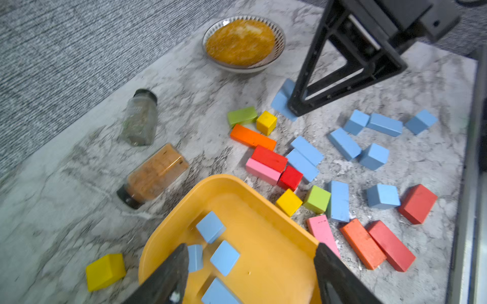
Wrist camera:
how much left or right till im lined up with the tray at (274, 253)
right by 3.8 centimetres
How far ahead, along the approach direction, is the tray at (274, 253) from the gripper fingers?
roughly 10.0 centimetres
